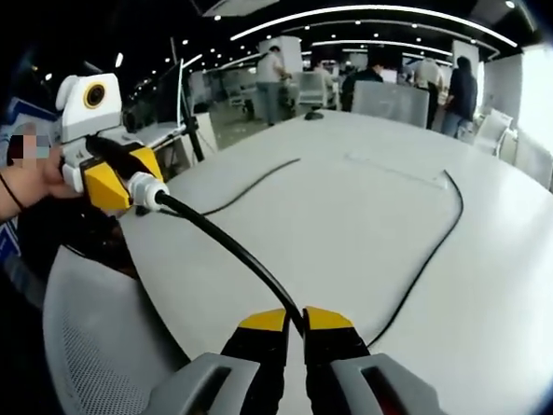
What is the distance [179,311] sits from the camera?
238 mm

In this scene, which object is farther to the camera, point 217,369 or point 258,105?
point 258,105

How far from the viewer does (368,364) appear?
4.4 centimetres

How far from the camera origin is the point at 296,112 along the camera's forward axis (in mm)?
3264

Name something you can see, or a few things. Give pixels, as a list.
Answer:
- cable gland (147,191)

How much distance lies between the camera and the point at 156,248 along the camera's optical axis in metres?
0.352

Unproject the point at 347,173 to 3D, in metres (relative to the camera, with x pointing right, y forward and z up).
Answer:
(0.176, 0.465, 0.085)

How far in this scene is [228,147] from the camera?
2.415 ft

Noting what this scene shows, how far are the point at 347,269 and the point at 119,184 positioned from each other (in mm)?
284

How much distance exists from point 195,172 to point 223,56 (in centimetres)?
579.3

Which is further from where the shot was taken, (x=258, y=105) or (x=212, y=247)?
(x=258, y=105)

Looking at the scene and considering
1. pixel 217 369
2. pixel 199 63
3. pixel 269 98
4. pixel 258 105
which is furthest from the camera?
pixel 199 63

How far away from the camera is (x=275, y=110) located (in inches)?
132.26

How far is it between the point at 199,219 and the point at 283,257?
0.212 meters

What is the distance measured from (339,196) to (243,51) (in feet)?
20.626

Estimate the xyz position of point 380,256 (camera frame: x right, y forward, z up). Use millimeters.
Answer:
(157, 265, -75)

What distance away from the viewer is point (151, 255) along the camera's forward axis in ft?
1.109

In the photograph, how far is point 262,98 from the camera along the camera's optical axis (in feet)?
11.125
